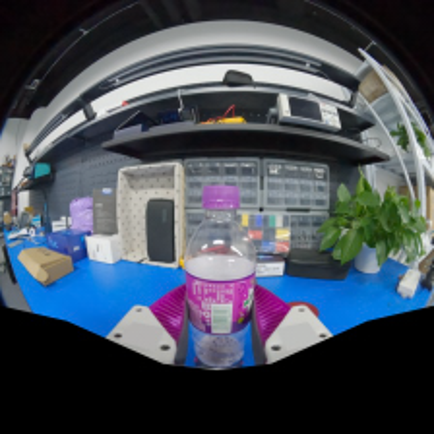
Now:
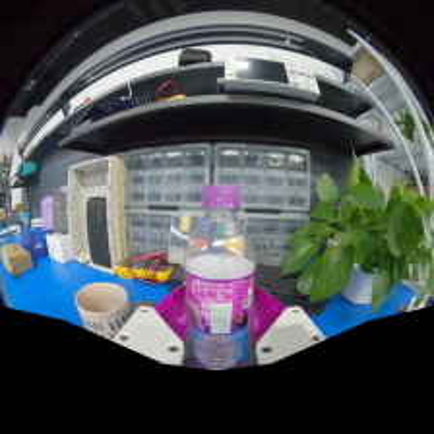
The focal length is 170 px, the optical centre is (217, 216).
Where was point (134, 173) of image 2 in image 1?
[193, 179]
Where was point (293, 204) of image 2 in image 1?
[318, 204]
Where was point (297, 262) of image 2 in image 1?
[329, 242]
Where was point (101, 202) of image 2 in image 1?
[167, 203]
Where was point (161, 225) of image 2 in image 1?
hidden
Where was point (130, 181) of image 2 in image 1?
[188, 185]
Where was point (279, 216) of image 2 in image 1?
[309, 213]
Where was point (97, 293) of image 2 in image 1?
hidden
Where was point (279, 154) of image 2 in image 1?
[309, 167]
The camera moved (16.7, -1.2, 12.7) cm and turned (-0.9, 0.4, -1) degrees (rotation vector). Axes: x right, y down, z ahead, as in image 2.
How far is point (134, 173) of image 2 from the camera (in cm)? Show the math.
In image 1: (193, 179)
Lens distortion: too large to triangulate
Depth ≈ 47.2 cm
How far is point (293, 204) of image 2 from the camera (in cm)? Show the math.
In image 1: (318, 204)
Lens distortion: too large to triangulate
Depth ≈ 43.7 cm
